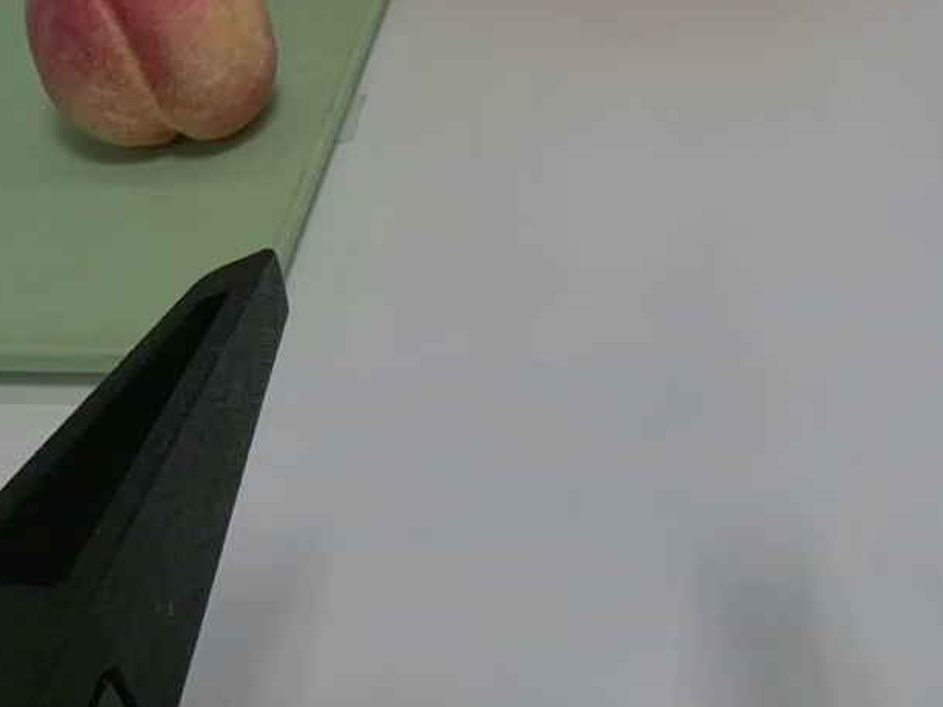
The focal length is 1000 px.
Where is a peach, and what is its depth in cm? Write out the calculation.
Pixel: (146, 8)
Endpoints: (26, 23), (269, 23)
Size in pixels = 269 - 26 = 243 px
Actual size ≈ 6.9 cm
Depth = focal length * actual size / size in pixels = 1000 * 6.9 / 243 = 28.4 cm
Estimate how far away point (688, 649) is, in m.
0.202
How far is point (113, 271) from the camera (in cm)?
28.6
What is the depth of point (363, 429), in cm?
24.5
